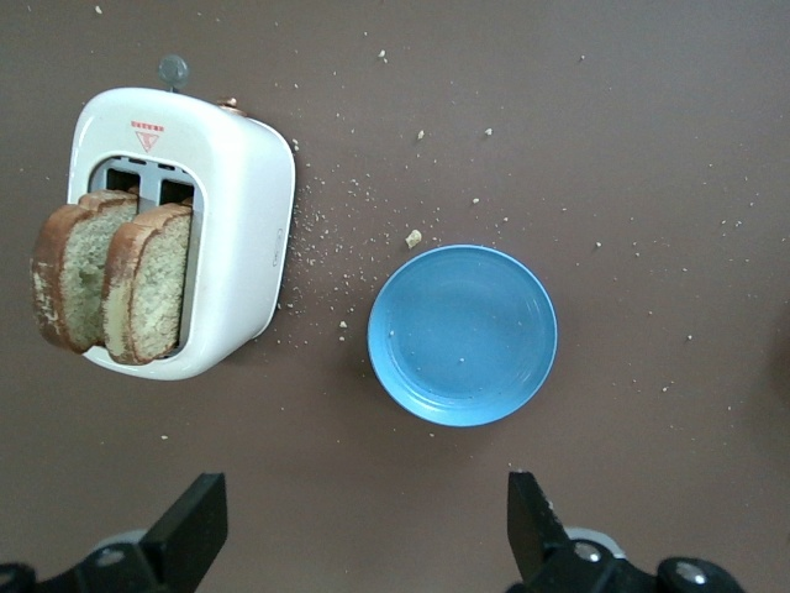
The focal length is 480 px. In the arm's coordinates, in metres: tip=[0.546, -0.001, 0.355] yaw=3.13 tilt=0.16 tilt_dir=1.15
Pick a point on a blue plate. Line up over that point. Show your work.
Blue plate: pixel (462, 328)
Spot straight below the gripper: (409, 284)
Error right in the picture ≈ 0.056 m
Error up in the picture ≈ -0.050 m
Picture right, in the arm's axes = (cos(yaw), sin(yaw)) = (cos(3.13), sin(3.13)) = (-1.000, 0.012)
Picture up, in the arm's axes = (-sin(yaw), cos(yaw)) = (-0.012, -1.000)
Move = error right · picture right + error up · picture up = 0.056 · (-1.000, 0.012) + (-0.050) · (-0.012, -1.000) = (-0.055, 0.051) m
New position = tip + move = (0.546, -0.001) + (-0.055, 0.051) = (0.491, 0.050) m
Length of the move = √((-0.055)² + 0.051²) = 0.075 m
Already lined up (within 0.02 m)? 0.075 ≥ 0.02, so no
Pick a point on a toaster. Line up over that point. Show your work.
Toaster: pixel (179, 147)
Spot straight below the gripper: (409, 284)
Error right in the picture ≈ -0.158 m
Error up in the picture ≈ 0.129 m
Picture right, in the arm's axes = (cos(yaw), sin(yaw)) = (cos(3.13), sin(3.13)) = (-1.000, 0.012)
Picture up, in the arm's axes = (-sin(yaw), cos(yaw)) = (-0.012, -1.000)
Move = error right · picture right + error up · picture up = -0.158 · (-1.000, 0.012) + 0.129 · (-0.012, -1.000) = (0.156, -0.131) m
New position = tip + move = (0.546, -0.001) + (0.156, -0.131) = (0.702, -0.132) m
Length of the move = √(0.156² + (-0.131)²) = 0.204 m
Already lined up (within 0.02 m)? 0.204 ≥ 0.02, so no
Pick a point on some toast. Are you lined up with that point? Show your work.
Toast: pixel (69, 252)
Spot straight below the gripper: (409, 284)
Error right in the picture ≈ -0.205 m
Error up in the picture ≈ 0.063 m
Picture right, in the arm's axes = (cos(yaw), sin(yaw)) = (cos(3.13), sin(3.13)) = (-1.000, 0.012)
Picture up, in the arm's axes = (-sin(yaw), cos(yaw)) = (-0.012, -1.000)
Move = error right · picture right + error up · picture up = -0.205 · (-1.000, 0.012) + 0.063 · (-0.012, -1.000) = (0.204, -0.065) m
New position = tip + move = (0.546, -0.001) + (0.204, -0.065) = (0.750, -0.066) m
Length of the move = √(0.204² + (-0.065)²) = 0.214 m
Lined up (within 0.02 m)? 0.214 ≥ 0.02, so no
